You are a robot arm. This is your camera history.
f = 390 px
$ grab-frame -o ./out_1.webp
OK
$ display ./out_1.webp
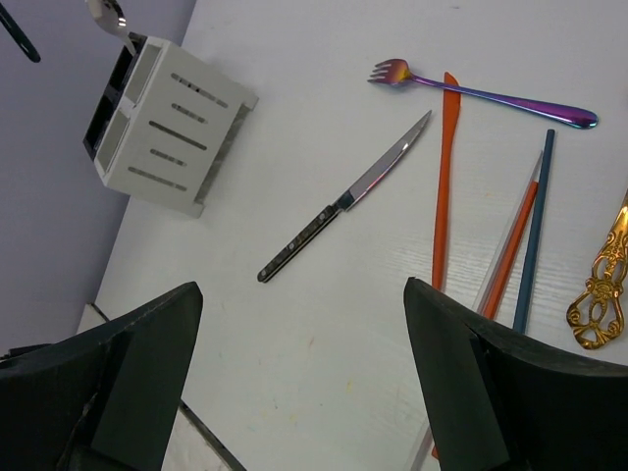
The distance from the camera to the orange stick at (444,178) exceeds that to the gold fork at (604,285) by 8.8 centimetres.
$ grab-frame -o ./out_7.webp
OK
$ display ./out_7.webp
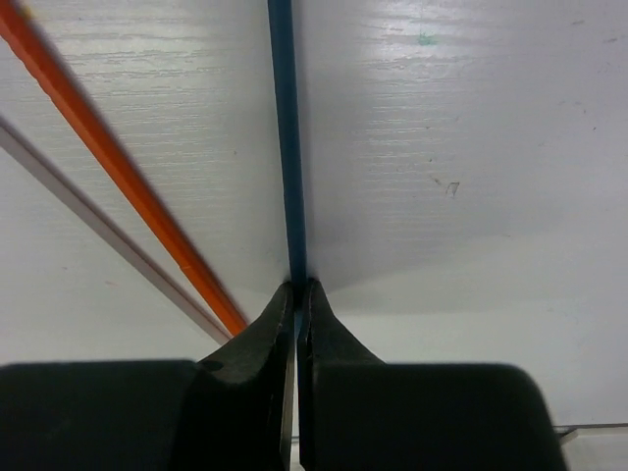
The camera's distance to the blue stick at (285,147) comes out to 10.2 centimetres.
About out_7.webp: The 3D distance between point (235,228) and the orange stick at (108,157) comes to 4.1 centimetres.
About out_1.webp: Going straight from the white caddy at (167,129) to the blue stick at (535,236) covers 41.5 centimetres.
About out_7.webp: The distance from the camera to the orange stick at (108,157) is 9.9 centimetres.
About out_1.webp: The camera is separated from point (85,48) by 71.0 centimetres.
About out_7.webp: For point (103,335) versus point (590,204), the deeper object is point (103,335).
